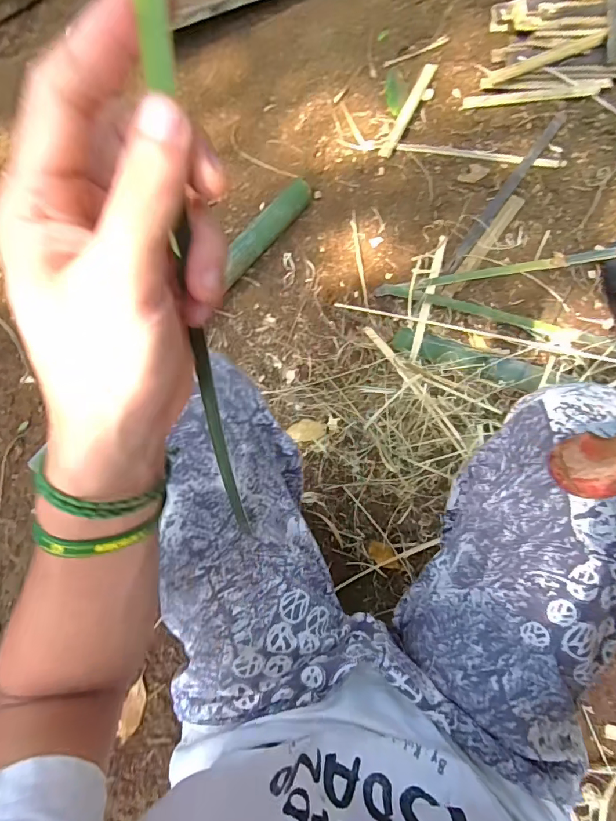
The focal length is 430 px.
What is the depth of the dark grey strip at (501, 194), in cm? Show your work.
Opposite edges: (563, 112), (445, 272)
Real span ≈ 40.2 cm
Span in pixels = √((563 - 445)² + (272 - 112)²) = 199 px
Depth = focal length × real span / span in pixels = 430 × 40.2 / 199 = 86.9 cm
